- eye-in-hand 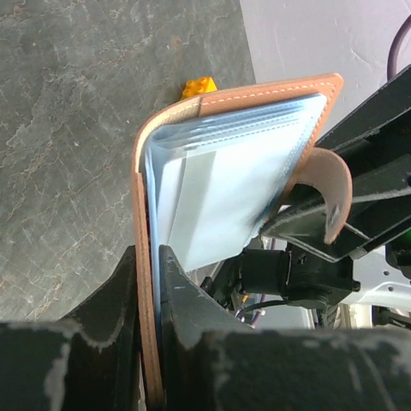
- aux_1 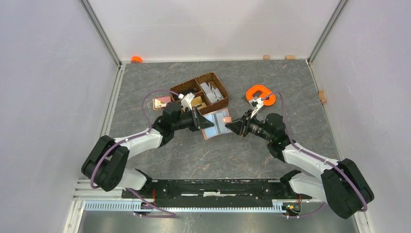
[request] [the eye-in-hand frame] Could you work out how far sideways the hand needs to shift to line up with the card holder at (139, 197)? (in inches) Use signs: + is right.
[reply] -0.1
